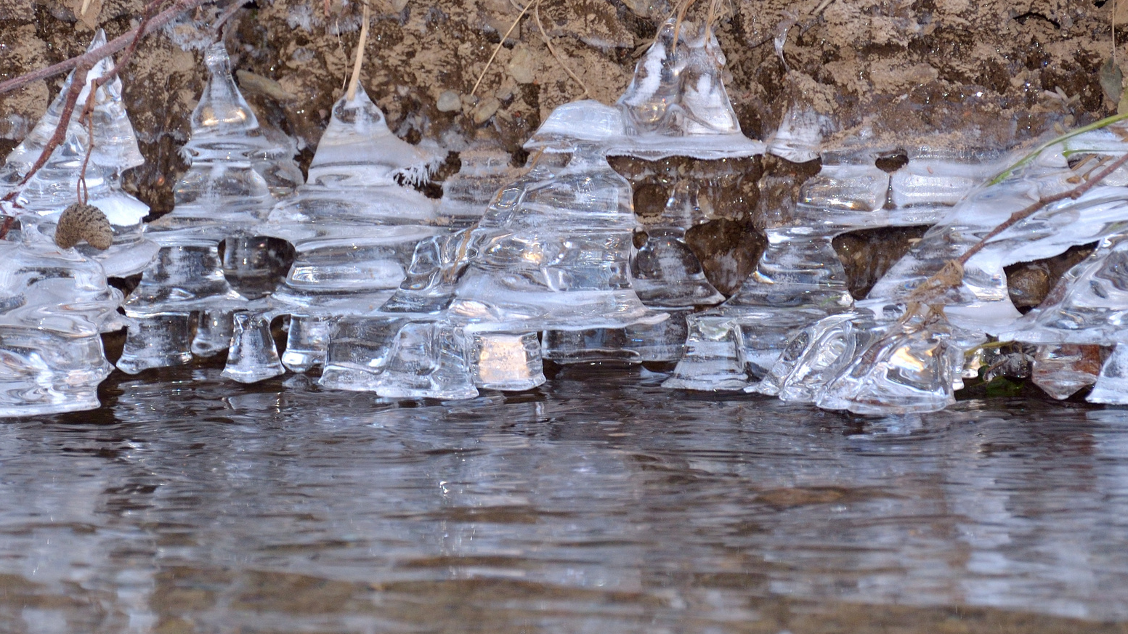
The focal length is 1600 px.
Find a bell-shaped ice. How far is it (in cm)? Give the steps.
Position in the image: (349, 225)
Edges: (299, 370), (383, 113)
Apparent size = √((383 - 299)² + (370 - 113)²) = 270 px
Real size ≈ 17.4 cm
Depth = focal length · real size / apparent size = 1600 · 17.4 / 270 = 103.1 cm
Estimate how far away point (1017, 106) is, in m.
1.04
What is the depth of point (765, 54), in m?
1.09
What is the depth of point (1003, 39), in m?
1.05
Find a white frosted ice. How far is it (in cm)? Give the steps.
Position in the image: (680, 102)
Edges: (672, 22), (680, 154)
Apparent size = √((680 - 672)² + (154 - 22)²) = 132 px
Real size ≈ 8.5 cm
Depth = focal length · real size / apparent size = 1600 · 8.5 / 132 = 103.0 cm
